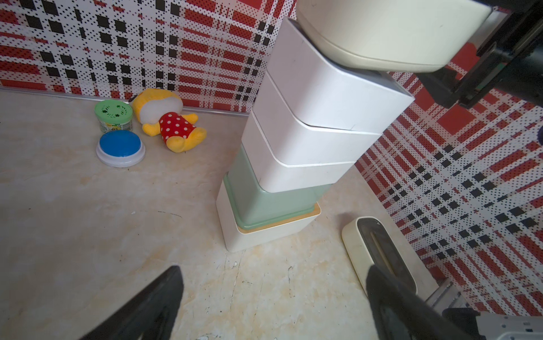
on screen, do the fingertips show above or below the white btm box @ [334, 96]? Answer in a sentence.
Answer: The fingertips appear below the white btm box @ [334, 96] in the photo.
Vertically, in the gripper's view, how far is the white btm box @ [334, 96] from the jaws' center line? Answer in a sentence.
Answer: In tool coordinates, the vertical delta from the gripper's pointing axis to the white btm box @ [334, 96] is 6.1 centimetres up.
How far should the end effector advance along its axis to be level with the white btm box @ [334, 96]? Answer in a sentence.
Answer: The forward distance from the fingertips along the approach axis to the white btm box @ [334, 96] is 14.3 centimetres.
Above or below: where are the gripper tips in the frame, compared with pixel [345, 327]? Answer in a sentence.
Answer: In the frame, the gripper tips are above pixel [345, 327].
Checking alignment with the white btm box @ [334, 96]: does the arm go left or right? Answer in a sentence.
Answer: Horizontally, the white btm box @ [334, 96] is offset from the gripper to the right.
